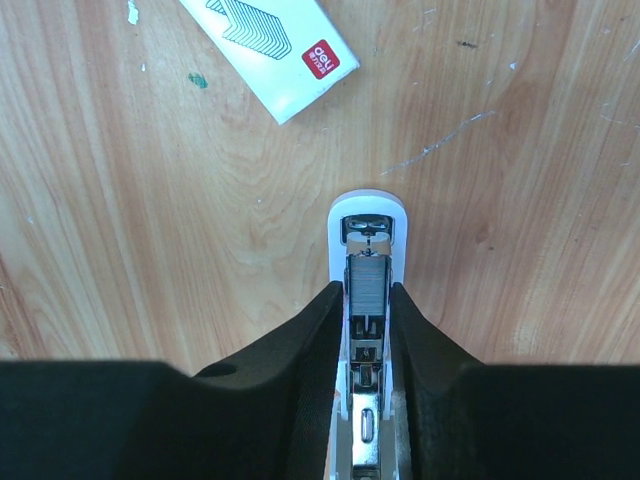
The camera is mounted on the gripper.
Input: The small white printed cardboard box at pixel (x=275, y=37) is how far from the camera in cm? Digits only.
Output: 11.9
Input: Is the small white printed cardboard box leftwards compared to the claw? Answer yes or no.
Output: yes
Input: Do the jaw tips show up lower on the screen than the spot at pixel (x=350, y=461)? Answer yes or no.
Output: no
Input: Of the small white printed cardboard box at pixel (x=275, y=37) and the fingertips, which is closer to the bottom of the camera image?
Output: the fingertips
